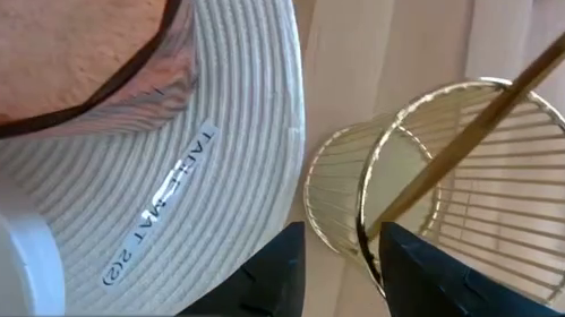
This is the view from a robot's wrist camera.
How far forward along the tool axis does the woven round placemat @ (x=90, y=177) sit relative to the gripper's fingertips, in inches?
3.0

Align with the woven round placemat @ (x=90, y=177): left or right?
left

